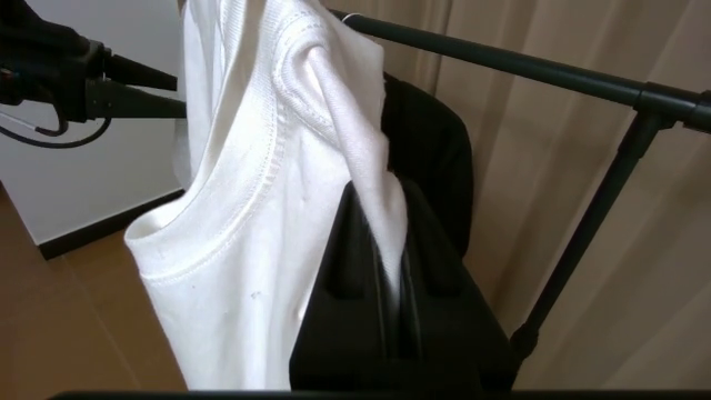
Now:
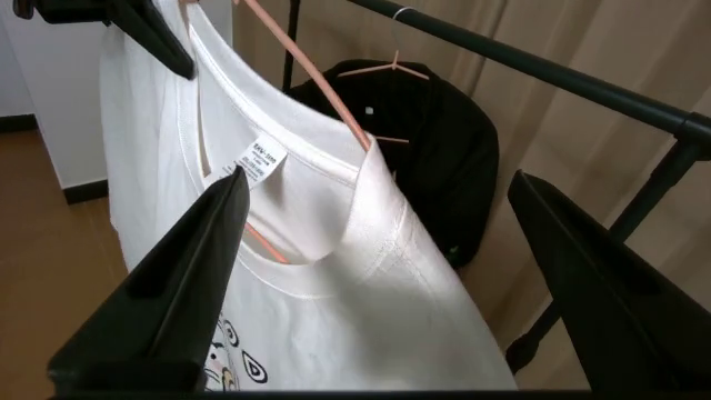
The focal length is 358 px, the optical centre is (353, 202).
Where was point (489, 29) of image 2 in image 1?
[440, 29]
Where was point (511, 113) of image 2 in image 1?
[476, 104]
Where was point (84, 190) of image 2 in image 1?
[61, 242]
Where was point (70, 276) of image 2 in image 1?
[56, 335]
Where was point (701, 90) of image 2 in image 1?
[652, 57]
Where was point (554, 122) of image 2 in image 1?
[519, 107]
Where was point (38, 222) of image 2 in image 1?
[15, 285]
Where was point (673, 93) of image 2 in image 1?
[627, 64]
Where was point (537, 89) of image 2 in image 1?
[496, 79]
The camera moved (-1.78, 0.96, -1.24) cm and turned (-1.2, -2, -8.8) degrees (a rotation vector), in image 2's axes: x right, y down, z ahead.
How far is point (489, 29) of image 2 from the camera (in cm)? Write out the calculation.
Match in image 1: (440, 29)
Lens distortion: small
With the camera's turn undone = (440, 29) rotated by (1.2, 2, 8.8) degrees = (481, 35)
Shift in x = 481 - 489 = -8 px, too small to triangulate
Depth by eye ≈ 70.1 cm
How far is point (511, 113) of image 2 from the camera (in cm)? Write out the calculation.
Match in image 1: (476, 104)
Lens distortion: small
With the camera's turn undone = (476, 104) rotated by (1.2, 2, 8.8) degrees = (505, 116)
Shift in x = 505 - 511 = -6 px, too small to triangulate
Depth by eye ≈ 75.6 cm
